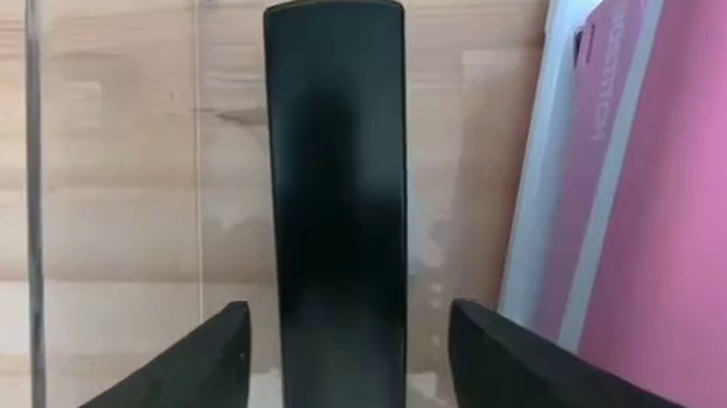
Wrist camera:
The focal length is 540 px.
<question>What's the left/right, up/down, in/out move that gets the jaws onto the pink stapler @ (703, 180)?</question>
<answer>Right: 6.1 cm / up: 3.1 cm / back: 0.4 cm.</answer>
